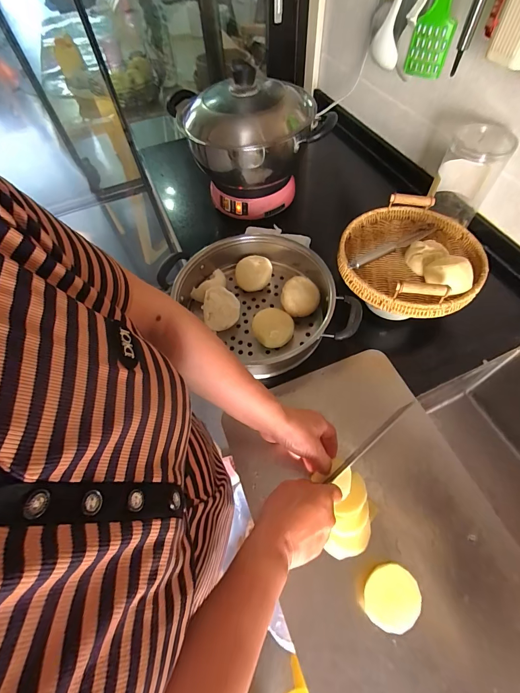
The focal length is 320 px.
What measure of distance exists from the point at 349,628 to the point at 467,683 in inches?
4.91

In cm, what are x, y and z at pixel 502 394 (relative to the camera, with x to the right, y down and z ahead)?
(46.4, 8.7, 62.3)

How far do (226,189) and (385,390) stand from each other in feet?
1.663

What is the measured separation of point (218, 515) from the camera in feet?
1.173

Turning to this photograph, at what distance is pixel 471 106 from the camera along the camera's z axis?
571 mm

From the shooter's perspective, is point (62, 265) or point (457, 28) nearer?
point (62, 265)

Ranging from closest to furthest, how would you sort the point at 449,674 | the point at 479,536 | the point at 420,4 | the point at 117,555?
the point at 117,555 → the point at 449,674 → the point at 479,536 → the point at 420,4

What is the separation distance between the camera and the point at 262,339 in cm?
55.1

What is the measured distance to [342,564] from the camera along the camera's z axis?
432 mm

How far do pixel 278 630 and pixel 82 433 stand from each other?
1.460ft

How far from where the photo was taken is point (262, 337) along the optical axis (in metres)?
0.549

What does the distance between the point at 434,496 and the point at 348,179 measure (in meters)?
0.896

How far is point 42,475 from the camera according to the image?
0.530ft

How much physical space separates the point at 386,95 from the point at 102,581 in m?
0.983

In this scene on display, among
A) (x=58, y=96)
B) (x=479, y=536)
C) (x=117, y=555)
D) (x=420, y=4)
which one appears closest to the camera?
(x=117, y=555)

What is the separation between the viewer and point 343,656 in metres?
0.383

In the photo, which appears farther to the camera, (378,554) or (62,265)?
(378,554)

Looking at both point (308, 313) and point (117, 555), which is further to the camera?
point (308, 313)

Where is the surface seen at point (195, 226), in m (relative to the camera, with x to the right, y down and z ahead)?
(-0.235, -0.444, 1.134)

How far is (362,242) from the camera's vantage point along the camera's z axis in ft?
1.900

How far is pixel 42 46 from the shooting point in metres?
1.444

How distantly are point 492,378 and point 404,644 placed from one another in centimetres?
45.4

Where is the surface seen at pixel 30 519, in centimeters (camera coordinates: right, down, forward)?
(-10.7, 8.0, 15.8)
